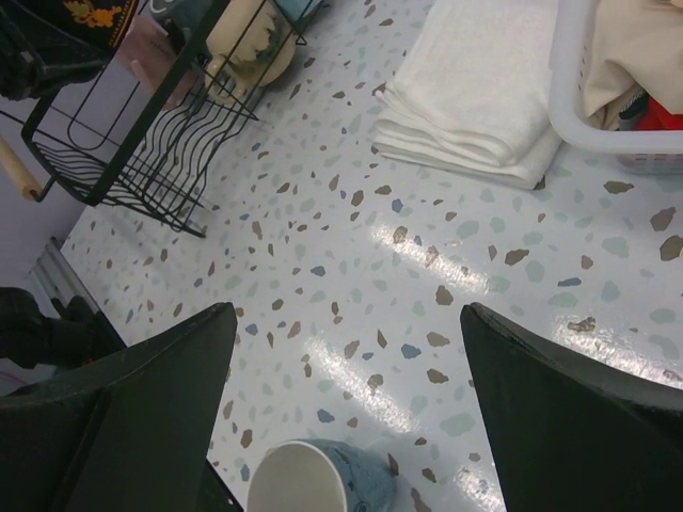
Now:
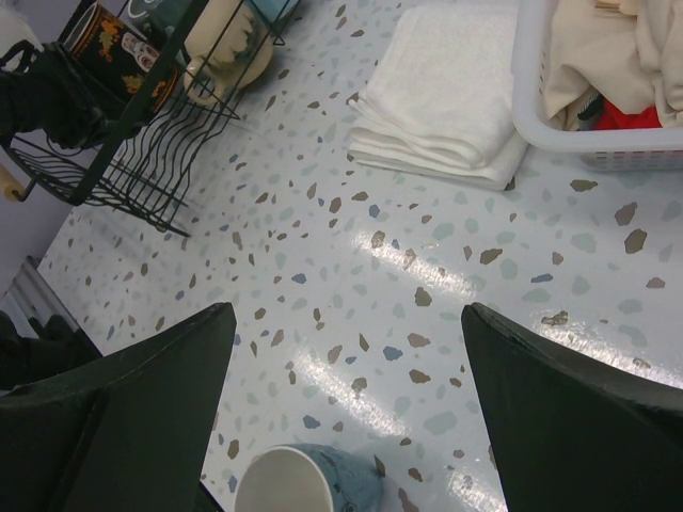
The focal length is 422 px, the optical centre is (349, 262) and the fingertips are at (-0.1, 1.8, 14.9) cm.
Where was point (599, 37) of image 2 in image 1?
[647, 31]
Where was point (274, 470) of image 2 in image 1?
[288, 465]
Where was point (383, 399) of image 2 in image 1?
[399, 397]
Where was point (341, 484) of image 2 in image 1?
[355, 482]
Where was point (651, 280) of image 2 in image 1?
out of view
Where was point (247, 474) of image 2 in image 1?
[260, 467]
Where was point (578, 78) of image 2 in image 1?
[623, 74]
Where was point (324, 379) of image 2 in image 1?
[340, 373]
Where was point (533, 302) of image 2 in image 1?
[558, 306]
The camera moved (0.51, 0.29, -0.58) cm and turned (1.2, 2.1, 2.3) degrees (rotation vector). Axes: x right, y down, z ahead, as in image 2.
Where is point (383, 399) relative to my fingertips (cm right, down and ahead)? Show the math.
Match in image 1: (399, 397)
Lens distortion: small
Without the rotation = (399, 397) rotated by (-1.2, -2.1, -2.3) degrees = (389, 404)
Shift in x = 389 - 383 = 6 px, too small to triangulate
Estimated depth: about 36.7 cm
Right of the camera = (x - centre x) * depth / focal length = (383 - 349) * 36.7 / 422 = 3.0 cm
Down from the camera = (y - centre y) * depth / focal length = (399 - 262) * 36.7 / 422 = 11.9 cm
From the fingertips = (right, down, depth) - fingertips = (3.0, 11.9, 36.7) - (-0.1, 1.8, 14.9) = (3.1, 10.1, 21.8) cm
Is that point where the fingertips would close? no
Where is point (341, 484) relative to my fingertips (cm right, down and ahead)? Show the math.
Match in image 1: (355, 482)
Lens distortion: small
Without the rotation = (355, 482) rotated by (-1.2, -2.1, -2.3) degrees = (349, 493)
Shift in y = 493 - 484 = 9 px, too small to triangulate
Estimated depth: about 27.0 cm
Right of the camera: about -0.5 cm
Down from the camera: about 14.4 cm
From the fingertips = (right, down, depth) - fingertips = (-0.5, 14.4, 27.0) - (-0.1, 1.8, 14.9) = (-0.4, 12.6, 12.1) cm
Is that point where the fingertips would close? no
